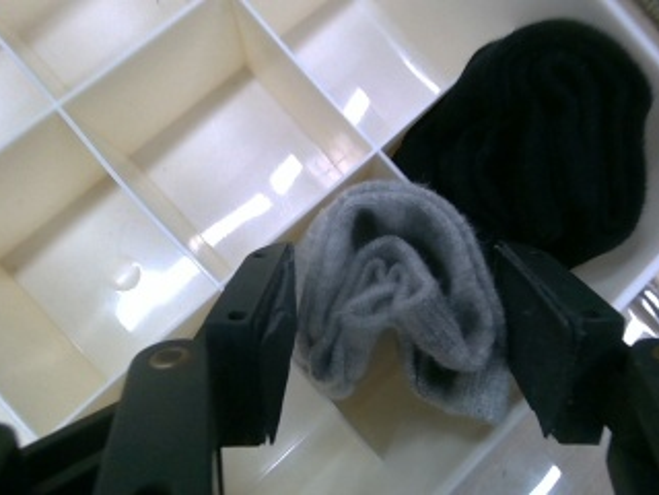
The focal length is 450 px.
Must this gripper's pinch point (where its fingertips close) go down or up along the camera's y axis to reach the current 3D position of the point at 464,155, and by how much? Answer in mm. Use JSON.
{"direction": "up", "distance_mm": 32}

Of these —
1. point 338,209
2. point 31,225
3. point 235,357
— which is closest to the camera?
point 235,357

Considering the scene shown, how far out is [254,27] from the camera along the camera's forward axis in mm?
133

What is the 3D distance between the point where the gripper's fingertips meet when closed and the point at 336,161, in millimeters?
68

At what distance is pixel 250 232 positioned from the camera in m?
0.17

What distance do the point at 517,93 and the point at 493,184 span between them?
2.4cm

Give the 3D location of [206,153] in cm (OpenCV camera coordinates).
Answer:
(-4.5, -3.5, 16.7)

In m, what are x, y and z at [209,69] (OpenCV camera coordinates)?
(-0.041, -0.061, 0.154)

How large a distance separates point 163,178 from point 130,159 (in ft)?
0.04

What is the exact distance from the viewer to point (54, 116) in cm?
12.1

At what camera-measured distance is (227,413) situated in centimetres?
7.2

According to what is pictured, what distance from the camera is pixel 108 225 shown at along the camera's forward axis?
0.16 meters

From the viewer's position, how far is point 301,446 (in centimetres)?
16.0

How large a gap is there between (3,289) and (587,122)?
0.18m

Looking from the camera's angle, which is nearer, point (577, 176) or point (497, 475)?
point (577, 176)

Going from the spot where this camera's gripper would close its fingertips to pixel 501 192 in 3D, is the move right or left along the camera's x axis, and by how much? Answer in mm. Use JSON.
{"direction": "right", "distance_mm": 29}

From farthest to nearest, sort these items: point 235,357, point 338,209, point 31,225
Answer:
point 31,225 > point 338,209 > point 235,357

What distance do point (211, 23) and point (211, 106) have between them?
38 millimetres

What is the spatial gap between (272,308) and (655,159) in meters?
0.11

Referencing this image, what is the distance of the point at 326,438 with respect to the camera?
0.16m

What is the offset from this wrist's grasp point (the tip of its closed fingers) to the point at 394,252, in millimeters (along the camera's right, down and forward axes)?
(-3, -5, -25)

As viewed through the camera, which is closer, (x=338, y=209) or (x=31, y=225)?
(x=338, y=209)

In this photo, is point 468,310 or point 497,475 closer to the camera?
point 468,310

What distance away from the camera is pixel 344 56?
0.17m

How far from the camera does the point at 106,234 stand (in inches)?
6.40

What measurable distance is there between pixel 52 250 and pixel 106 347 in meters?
0.04

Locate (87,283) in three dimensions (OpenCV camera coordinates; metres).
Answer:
(-0.085, 0.013, 0.161)
